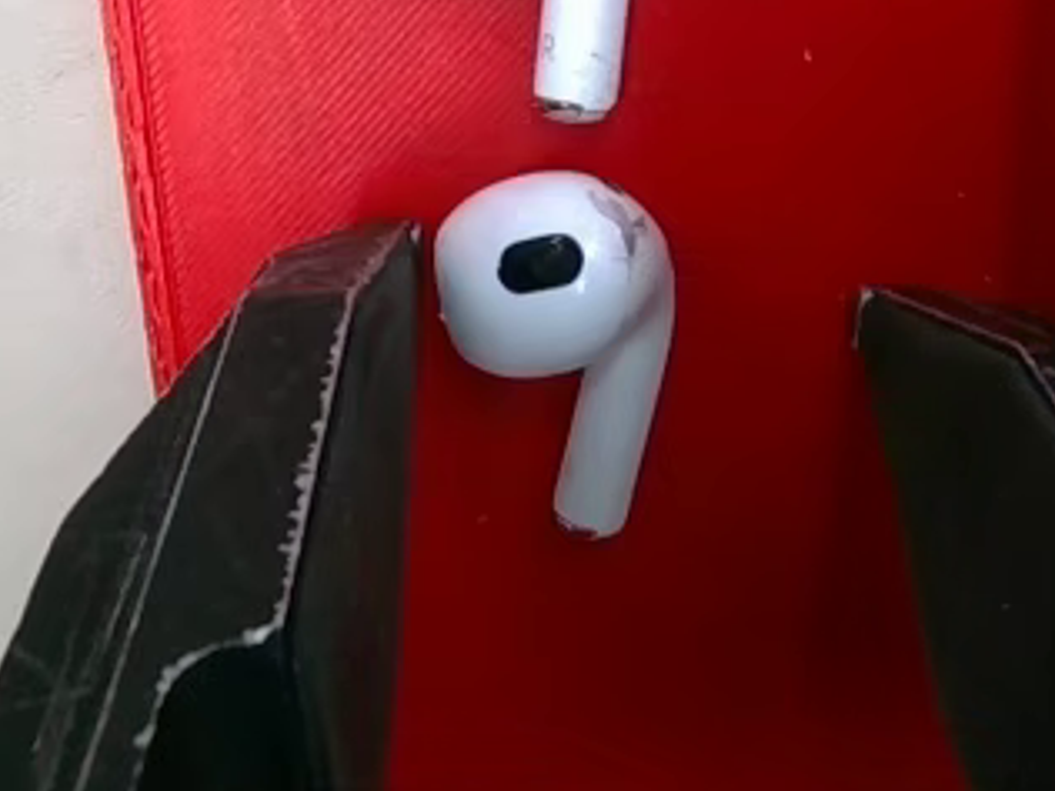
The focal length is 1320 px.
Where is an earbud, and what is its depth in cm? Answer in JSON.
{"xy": [552, 265], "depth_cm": 9.6}
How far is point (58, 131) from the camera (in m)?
0.105
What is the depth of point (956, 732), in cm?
8.6
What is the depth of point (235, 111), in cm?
10.4
